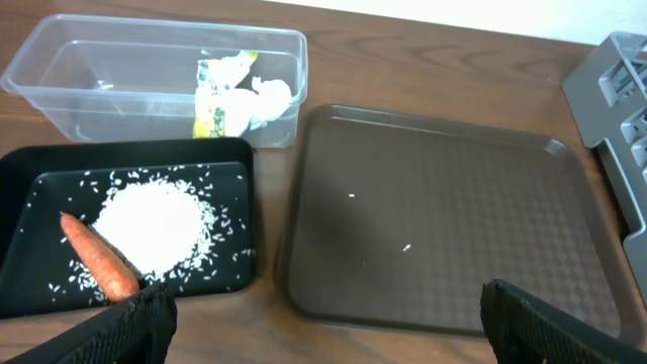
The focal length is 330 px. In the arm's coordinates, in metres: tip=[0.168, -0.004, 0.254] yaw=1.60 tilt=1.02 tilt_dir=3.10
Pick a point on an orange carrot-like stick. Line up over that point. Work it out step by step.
Orange carrot-like stick: pixel (113, 276)
Spot straight below the gripper: (291, 360)
Error right in the picture ~ -0.176 m
Error up in the picture ~ 0.067 m
Picture right, in the arm's axes = (cos(yaw), sin(yaw)) = (cos(1.60), sin(1.60)) = (-0.029, 1.000)
Picture up, in the arm's axes = (-sin(yaw), cos(yaw)) = (-1.000, -0.029)
Move = error right * picture right + error up * picture up = -0.176 * (-0.029, 1.000) + 0.067 * (-1.000, -0.029) = (-0.062, -0.178) m
New position = tip + move = (0.168, -0.004) + (-0.062, -0.178) = (0.106, -0.182) m
Length of the move = sqrt((-0.062)**2 + (-0.178)**2) = 0.188 m
Lined up before moving (within 0.02 m)? 0.188 >= 0.02, so no
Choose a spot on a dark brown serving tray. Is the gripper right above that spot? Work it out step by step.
Dark brown serving tray: pixel (443, 205)
Spot straight below the gripper: (291, 360)
Error right in the picture ~ 0.184 m
Error up in the picture ~ 0.180 m
Picture right, in the arm's axes = (cos(yaw), sin(yaw)) = (cos(1.60), sin(1.60)) = (-0.029, 1.000)
Picture up, in the arm's axes = (-sin(yaw), cos(yaw)) = (-1.000, -0.029)
Move = error right * picture right + error up * picture up = 0.184 * (-0.029, 1.000) + 0.180 * (-1.000, -0.029) = (-0.185, 0.179) m
New position = tip + move = (0.168, -0.004) + (-0.185, 0.179) = (-0.017, 0.175) m
Length of the move = sqrt((-0.185)**2 + 0.179**2) = 0.257 m
Lined up (within 0.02 m)? 0.257 >= 0.02, so no
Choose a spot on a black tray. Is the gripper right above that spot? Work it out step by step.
Black tray: pixel (43, 171)
Spot straight below the gripper: (291, 360)
Error right in the picture ~ -0.305 m
Error up in the picture ~ 0.193 m
Picture right, in the arm's axes = (cos(yaw), sin(yaw)) = (cos(1.60), sin(1.60)) = (-0.029, 1.000)
Picture up, in the arm's axes = (-sin(yaw), cos(yaw)) = (-1.000, -0.029)
Move = error right * picture right + error up * picture up = -0.305 * (-0.029, 1.000) + 0.193 * (-1.000, -0.029) = (-0.184, -0.311) m
New position = tip + move = (0.168, -0.004) + (-0.184, -0.311) = (-0.016, -0.315) m
Length of the move = sqrt((-0.184)**2 + (-0.311)**2) = 0.361 m
Lined up (within 0.02 m)? 0.361 >= 0.02, so no
